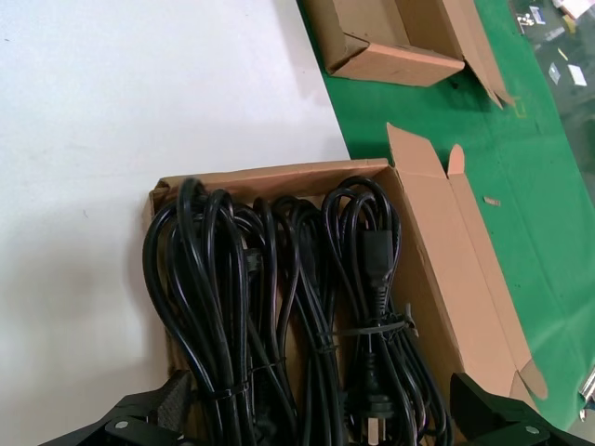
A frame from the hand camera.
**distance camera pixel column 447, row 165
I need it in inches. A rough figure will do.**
18 in from the camera.

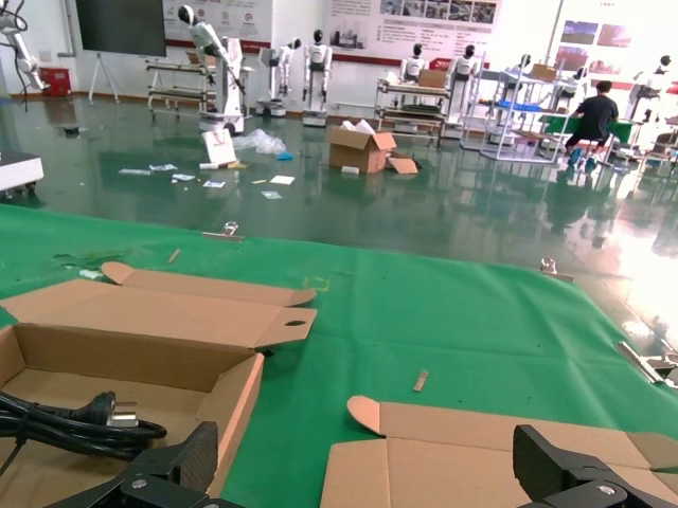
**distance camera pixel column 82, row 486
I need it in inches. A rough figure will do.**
12 in from the camera.

